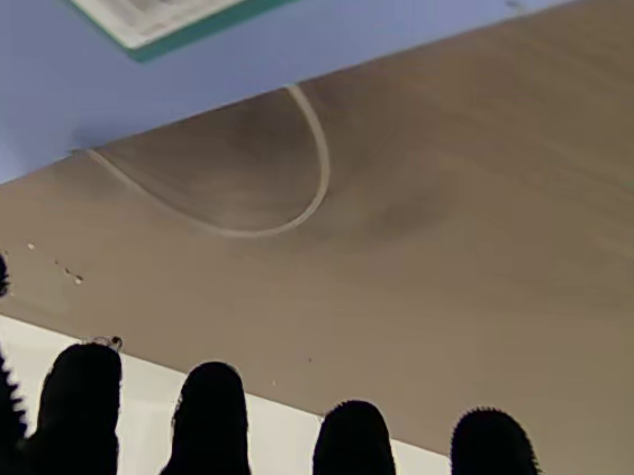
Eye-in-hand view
Operator: Guess how far the spot at (419, 122) is from the lens.
Robot: 151 mm
Operator: which one is more distant the spot at (376, 327) or the spot at (183, 180)
Robot: the spot at (376, 327)
Operator: distance camera the spot at (278, 240)
Robot: 221 mm
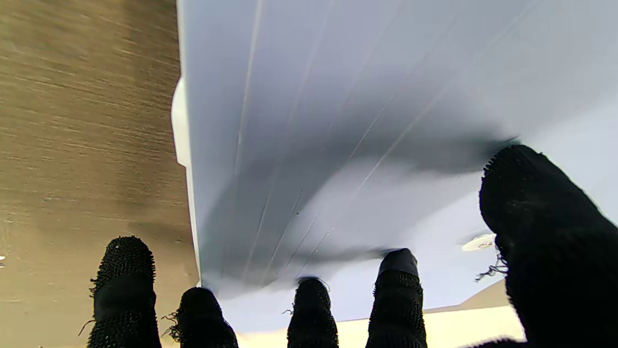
Operator: Guess how far the spot at (111, 12) is from the lens.
Robot: 62 mm
Operator: which one is more distant the spot at (16, 327) or the spot at (392, 56)
Robot: the spot at (16, 327)
Operator: distance camera the spot at (35, 89)
Robot: 73 mm
